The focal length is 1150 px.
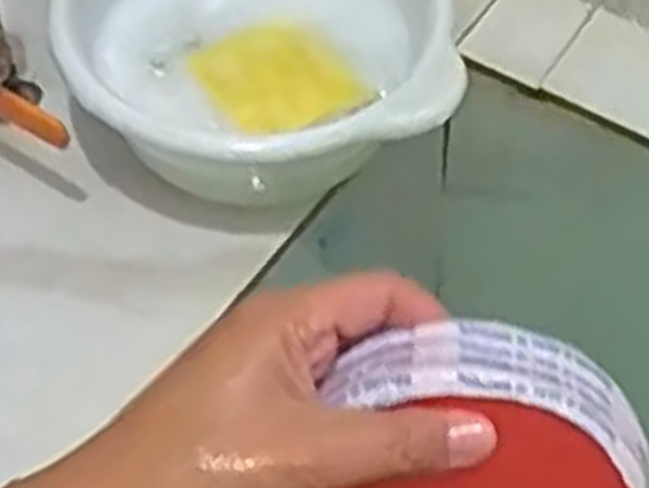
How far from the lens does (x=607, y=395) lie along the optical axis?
1.108 ft

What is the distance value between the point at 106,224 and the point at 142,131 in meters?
0.078

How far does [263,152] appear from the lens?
548 millimetres

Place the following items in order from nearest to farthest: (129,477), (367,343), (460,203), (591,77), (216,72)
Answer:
(129,477) → (367,343) → (216,72) → (591,77) → (460,203)

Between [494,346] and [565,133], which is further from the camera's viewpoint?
[565,133]

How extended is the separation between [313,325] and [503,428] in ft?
0.200

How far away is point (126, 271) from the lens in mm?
600

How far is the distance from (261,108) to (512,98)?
18.9 centimetres

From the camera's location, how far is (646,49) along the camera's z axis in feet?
2.317

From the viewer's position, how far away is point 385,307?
33.8 cm

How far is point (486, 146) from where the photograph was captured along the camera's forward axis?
74.5cm

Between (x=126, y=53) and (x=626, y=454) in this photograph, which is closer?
(x=626, y=454)

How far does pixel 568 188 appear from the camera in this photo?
2.415 ft

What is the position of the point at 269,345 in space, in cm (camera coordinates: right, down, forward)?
(-1.5, 2.9, 32.5)

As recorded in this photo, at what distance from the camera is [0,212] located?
24.62 inches

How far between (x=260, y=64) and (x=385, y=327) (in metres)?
0.308

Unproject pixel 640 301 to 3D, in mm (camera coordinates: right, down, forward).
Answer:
(202, 37, 734)

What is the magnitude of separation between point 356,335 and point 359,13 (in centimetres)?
37.5

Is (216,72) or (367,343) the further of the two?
(216,72)

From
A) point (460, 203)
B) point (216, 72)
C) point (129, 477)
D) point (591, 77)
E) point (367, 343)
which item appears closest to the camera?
point (129, 477)

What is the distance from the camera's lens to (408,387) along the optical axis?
32.1 cm

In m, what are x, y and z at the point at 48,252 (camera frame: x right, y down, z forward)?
(-0.142, 0.005, 0.595)

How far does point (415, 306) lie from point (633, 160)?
1.312 feet
